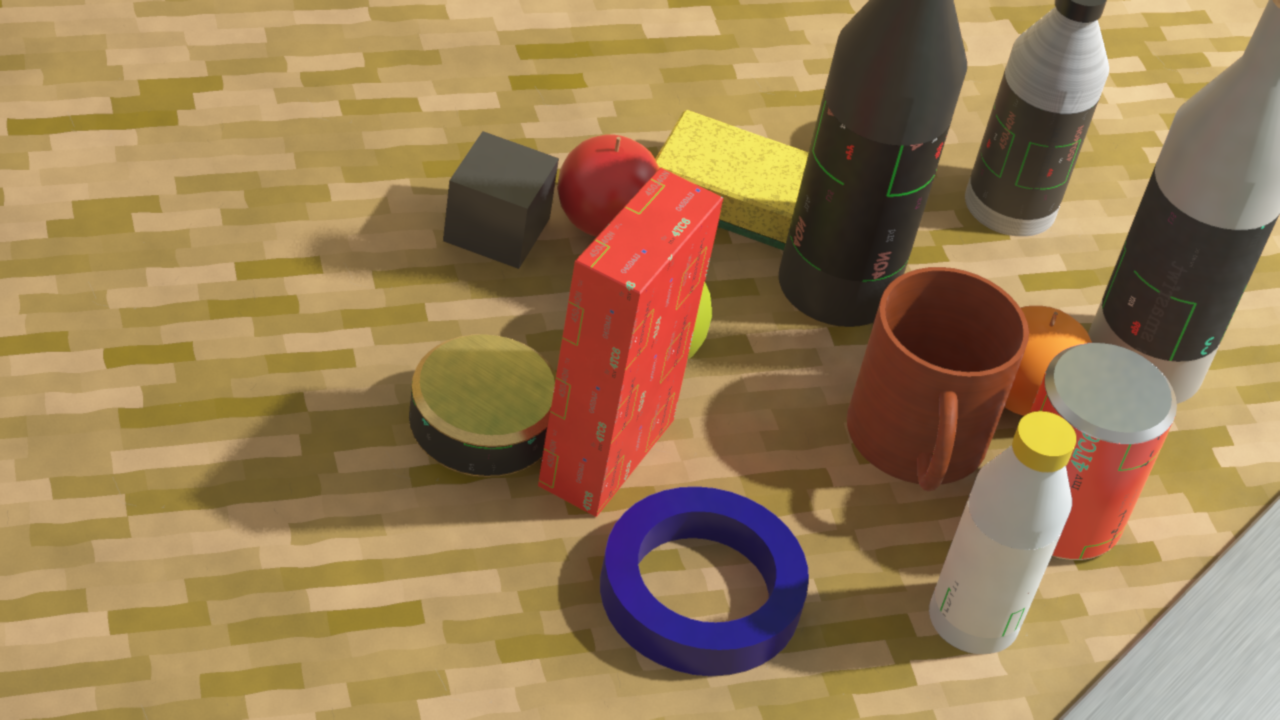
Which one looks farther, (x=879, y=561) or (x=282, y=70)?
(x=282, y=70)

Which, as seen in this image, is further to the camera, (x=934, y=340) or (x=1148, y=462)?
(x=934, y=340)

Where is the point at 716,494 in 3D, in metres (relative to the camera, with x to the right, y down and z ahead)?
(0.043, 0.075, 1.307)

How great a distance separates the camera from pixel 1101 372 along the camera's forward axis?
1.292 metres

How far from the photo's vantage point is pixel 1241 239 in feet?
4.382

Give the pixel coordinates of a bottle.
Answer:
(1005, 538)

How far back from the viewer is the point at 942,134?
1352 mm

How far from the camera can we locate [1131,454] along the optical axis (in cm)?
127.2

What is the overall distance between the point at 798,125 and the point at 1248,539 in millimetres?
418

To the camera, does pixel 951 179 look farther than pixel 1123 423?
Yes

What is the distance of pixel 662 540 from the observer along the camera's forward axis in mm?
1306

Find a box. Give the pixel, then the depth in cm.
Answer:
[627, 339], 121.1 cm

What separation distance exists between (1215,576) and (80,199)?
710 millimetres

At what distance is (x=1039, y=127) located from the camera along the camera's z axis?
4.789ft

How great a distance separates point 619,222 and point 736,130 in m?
0.311

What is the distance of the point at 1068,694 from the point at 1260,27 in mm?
376

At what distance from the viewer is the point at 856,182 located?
1.363 metres

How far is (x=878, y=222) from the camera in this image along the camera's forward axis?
4.536 feet

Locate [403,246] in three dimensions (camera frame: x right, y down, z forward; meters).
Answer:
(-0.145, -0.070, 1.442)
